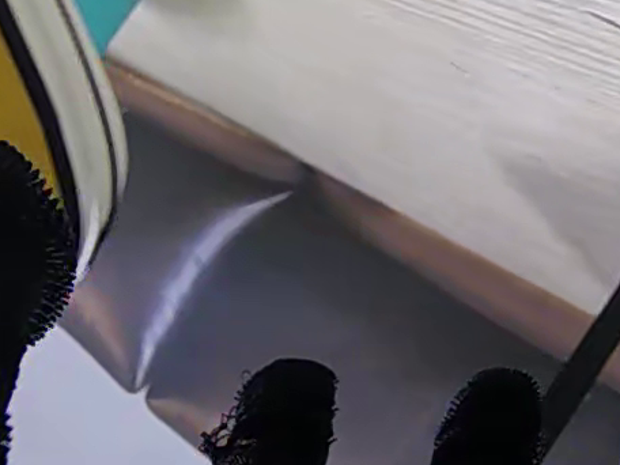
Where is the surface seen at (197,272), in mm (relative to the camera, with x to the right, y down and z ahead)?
(-86, 32, 592)

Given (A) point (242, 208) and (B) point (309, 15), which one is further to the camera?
(A) point (242, 208)

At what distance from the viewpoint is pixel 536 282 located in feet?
1.500

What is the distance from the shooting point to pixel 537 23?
0.748 ft

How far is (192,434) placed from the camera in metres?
0.543

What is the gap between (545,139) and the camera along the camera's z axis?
0.289m

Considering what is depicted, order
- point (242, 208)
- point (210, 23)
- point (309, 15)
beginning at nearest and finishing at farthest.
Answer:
point (309, 15)
point (210, 23)
point (242, 208)

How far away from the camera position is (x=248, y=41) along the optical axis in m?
0.442

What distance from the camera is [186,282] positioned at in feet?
1.946

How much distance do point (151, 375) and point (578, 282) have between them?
326mm

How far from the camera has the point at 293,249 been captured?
22.26 inches

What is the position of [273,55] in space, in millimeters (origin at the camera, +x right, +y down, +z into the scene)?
(-20, -103, 436)

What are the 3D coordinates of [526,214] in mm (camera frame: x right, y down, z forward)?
(112, -9, 374)

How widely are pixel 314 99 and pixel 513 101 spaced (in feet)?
0.624

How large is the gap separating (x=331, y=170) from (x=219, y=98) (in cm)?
11.6

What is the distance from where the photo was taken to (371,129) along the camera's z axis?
0.429 m

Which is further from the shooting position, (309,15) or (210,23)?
(210,23)

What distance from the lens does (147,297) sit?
60.1cm

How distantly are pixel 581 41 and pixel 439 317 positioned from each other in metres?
0.300

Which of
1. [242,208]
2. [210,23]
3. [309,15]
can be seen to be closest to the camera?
[309,15]

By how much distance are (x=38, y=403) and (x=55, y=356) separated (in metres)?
0.038

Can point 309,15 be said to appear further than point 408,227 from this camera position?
No

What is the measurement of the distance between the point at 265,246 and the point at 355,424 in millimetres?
158
